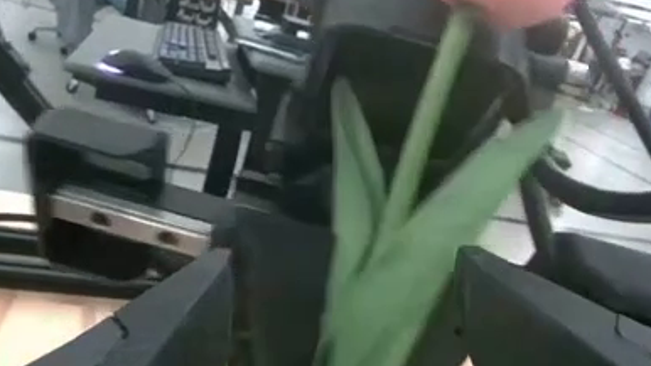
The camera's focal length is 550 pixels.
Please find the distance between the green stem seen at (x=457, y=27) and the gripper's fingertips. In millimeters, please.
60 mm.

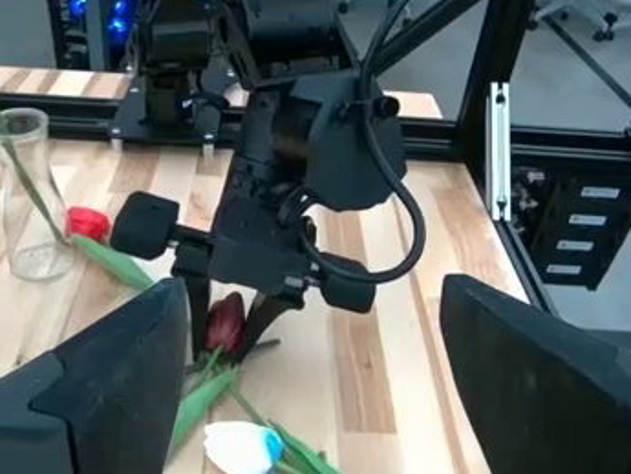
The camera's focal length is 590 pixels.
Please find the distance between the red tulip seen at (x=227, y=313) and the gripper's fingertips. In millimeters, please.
348 mm.

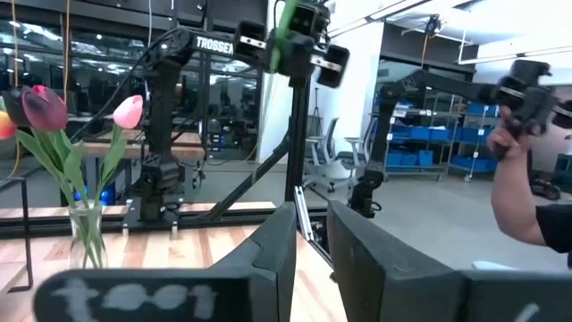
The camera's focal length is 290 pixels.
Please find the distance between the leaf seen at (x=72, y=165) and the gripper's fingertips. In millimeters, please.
405 mm.

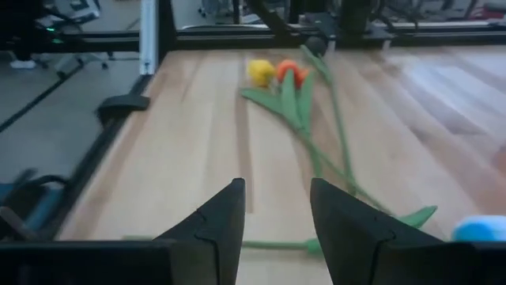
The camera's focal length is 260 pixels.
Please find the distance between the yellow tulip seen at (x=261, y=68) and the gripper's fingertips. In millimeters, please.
270 mm.

